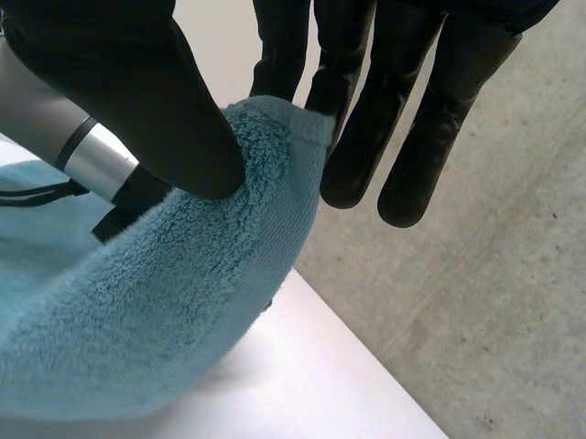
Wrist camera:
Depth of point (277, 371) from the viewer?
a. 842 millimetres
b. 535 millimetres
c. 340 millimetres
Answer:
b
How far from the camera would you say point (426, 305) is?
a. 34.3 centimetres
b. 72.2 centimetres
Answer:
b
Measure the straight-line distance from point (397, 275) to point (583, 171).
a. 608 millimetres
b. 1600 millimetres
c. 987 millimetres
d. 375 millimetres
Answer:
d
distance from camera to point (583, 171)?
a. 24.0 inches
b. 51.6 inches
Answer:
a
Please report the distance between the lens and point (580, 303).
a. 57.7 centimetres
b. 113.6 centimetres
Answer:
a
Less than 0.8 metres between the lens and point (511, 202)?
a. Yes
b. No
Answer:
a
